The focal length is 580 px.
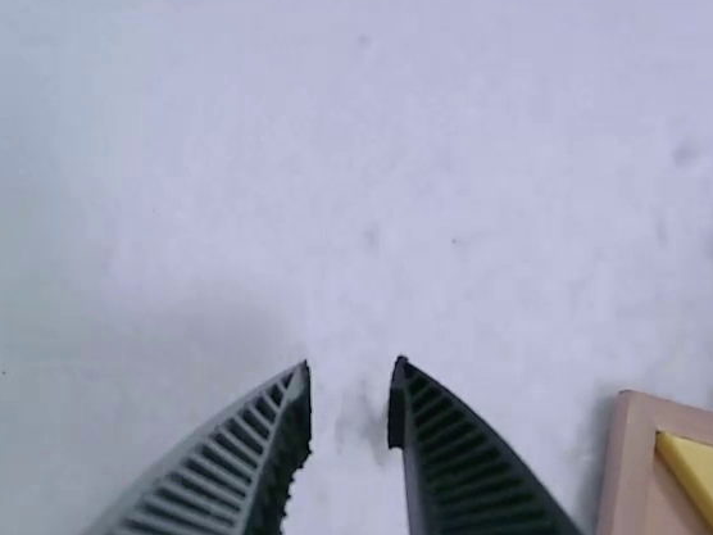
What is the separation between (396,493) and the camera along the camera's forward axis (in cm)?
16.1

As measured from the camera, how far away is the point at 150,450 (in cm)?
16.1

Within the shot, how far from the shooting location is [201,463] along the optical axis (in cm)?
9.6

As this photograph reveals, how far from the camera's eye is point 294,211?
0.180m

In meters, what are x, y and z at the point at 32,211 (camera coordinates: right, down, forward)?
(-0.099, -0.017, 0.176)

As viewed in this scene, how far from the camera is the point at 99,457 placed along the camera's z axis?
0.526 feet

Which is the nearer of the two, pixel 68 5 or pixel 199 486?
pixel 199 486

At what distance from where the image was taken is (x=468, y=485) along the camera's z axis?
0.096 metres

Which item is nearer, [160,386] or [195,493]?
[195,493]

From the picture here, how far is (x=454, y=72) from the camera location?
19.6 centimetres

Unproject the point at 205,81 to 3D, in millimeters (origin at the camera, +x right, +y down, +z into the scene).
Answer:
(-49, -61, 190)

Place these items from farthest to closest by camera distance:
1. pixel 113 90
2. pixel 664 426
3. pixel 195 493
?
pixel 113 90 > pixel 664 426 > pixel 195 493

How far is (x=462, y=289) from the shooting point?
17.8cm

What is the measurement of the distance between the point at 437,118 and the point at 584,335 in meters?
0.081

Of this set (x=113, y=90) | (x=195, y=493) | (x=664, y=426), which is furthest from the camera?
(x=113, y=90)

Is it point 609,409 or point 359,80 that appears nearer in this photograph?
point 609,409

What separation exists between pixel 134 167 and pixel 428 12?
111 millimetres

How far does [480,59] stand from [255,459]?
0.153 meters

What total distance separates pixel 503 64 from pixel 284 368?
4.84 inches

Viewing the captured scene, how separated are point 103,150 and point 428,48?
111 mm

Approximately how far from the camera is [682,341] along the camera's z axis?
6.99 inches

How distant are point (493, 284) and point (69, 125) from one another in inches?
5.58

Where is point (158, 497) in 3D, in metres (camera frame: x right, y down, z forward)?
(-0.031, 0.036, 0.090)
